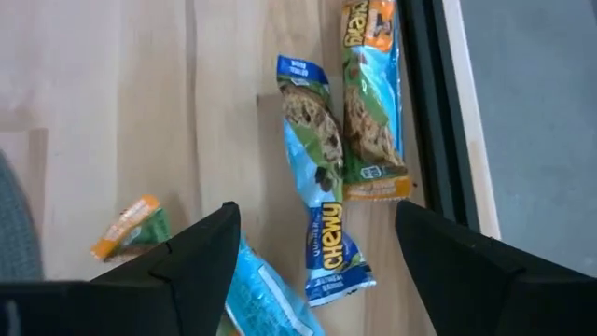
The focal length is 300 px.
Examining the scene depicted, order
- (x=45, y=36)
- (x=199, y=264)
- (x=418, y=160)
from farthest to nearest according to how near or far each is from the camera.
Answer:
(x=45, y=36) → (x=418, y=160) → (x=199, y=264)

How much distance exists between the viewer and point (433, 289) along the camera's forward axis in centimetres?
8.5

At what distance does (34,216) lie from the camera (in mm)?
180

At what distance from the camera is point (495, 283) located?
0.207 ft

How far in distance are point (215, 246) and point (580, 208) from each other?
1359mm

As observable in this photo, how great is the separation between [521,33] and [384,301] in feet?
4.43

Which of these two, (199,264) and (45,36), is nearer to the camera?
(199,264)

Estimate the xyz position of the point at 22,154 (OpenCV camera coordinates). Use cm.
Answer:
(-16.8, -0.6, 18.6)

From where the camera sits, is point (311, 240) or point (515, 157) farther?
point (515, 157)

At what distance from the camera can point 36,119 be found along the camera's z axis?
0.620 ft

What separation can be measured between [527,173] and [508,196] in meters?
0.11

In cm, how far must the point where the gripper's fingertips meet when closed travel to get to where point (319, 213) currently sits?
4.5

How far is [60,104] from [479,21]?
4.391 ft

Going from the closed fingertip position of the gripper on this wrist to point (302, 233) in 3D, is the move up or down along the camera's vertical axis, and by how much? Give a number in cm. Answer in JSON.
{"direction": "down", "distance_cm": 2.1}

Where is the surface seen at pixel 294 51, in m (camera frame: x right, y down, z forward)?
(-0.002, -0.073, 0.196)

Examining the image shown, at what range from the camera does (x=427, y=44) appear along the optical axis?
0.18 meters

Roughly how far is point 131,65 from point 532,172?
124.3cm

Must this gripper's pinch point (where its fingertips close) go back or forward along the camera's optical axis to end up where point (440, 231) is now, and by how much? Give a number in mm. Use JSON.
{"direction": "back", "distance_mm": 28}

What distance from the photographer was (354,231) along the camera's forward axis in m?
0.18

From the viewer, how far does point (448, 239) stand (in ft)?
0.26

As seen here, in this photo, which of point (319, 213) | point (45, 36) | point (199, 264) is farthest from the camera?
point (45, 36)

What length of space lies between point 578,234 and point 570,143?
312 mm

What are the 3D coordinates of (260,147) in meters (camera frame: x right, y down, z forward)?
(-0.022, -0.011, 0.186)

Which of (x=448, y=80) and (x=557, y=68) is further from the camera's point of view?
(x=557, y=68)

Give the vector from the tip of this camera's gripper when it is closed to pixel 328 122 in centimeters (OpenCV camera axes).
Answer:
(0.7, -4.1, 5.6)

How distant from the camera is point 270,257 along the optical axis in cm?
17.5

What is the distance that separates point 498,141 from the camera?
41.25 inches
